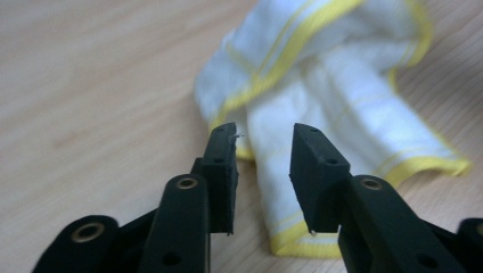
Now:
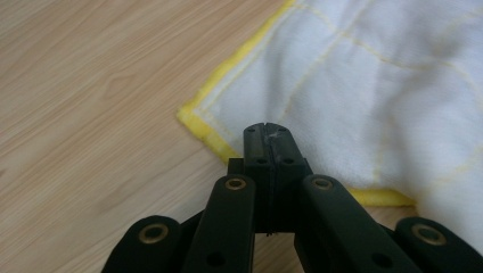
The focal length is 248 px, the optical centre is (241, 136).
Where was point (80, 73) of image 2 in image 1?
[51, 63]
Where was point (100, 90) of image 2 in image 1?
[66, 75]
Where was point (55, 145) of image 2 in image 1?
[24, 107]
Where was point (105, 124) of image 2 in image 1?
[66, 95]
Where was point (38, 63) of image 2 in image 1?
[17, 55]
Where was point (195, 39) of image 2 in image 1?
[140, 49]
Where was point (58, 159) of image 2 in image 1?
[25, 116]
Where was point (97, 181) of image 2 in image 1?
[54, 129]
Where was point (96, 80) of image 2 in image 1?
[63, 68]
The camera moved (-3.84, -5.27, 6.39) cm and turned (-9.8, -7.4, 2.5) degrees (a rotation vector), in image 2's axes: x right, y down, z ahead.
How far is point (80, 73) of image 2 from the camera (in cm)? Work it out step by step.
In image 1: (51, 63)
Lens distortion: small
Without the rotation = (51, 63) rotated by (9.8, 7.4, -2.5) degrees = (84, 31)
Shift in y = 31 - 73 = -42 px
Pixels from centre = 31 - 136 = -105 px
Depth = (focal length · move down - pixels from centre · move ahead) / shift = (248 · (-5.27) - (-105) · 6.39) / (-42) = (-1306.96 - (-670.95)) / (-42) = -636.01 / (-42) = 15.1 cm
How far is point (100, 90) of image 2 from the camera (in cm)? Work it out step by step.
In image 1: (66, 75)
Lens distortion: small
Without the rotation = (66, 75) rotated by (9.8, 7.4, -2.5) degrees = (99, 42)
Shift in y = 42 - 90 = -48 px
Pixels from centre = 42 - 136 = -94 px
Depth = (focal length · move down - pixels from centre · move ahead) / shift = (248 · (-5.27) - (-94) · 6.39) / (-48) = (-1306.96 - (-600.66)) / (-48) = -706.3 / (-48) = 14.7 cm
